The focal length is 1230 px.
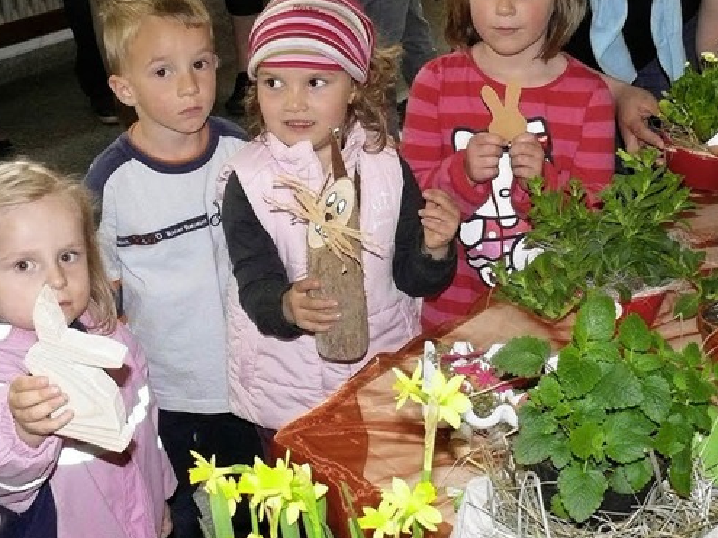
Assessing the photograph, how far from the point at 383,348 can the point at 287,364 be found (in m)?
0.17

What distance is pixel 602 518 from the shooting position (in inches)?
49.5

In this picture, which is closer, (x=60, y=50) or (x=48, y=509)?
(x=48, y=509)

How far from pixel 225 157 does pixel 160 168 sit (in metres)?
0.12

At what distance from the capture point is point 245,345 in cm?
213

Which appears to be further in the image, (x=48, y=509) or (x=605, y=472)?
(x=48, y=509)

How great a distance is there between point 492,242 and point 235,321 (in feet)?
1.59

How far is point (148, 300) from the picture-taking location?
2.25 meters

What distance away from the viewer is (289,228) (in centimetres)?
204

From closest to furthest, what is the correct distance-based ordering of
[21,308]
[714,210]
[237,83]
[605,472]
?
[605,472] < [21,308] < [714,210] < [237,83]

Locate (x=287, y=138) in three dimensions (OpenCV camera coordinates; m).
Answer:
(-0.12, -0.21, 2.01)

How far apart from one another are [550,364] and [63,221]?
30.5 inches

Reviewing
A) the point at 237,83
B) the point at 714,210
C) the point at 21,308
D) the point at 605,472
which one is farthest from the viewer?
the point at 237,83

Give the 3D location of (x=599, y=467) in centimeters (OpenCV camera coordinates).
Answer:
(25, 20, 124)

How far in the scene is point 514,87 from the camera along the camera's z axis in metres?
2.19

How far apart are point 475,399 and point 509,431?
7cm

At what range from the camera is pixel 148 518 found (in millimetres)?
1866

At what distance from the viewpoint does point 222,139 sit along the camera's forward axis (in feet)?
7.46

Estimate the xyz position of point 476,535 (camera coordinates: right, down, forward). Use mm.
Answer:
(128, 290, 1334)

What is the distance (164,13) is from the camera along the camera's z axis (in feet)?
7.20

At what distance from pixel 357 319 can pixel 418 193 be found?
39 centimetres

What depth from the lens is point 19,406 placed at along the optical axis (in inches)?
56.8
